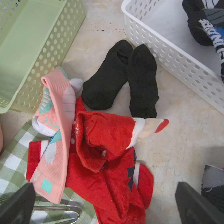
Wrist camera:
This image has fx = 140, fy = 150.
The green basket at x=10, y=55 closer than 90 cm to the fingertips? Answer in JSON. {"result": true}
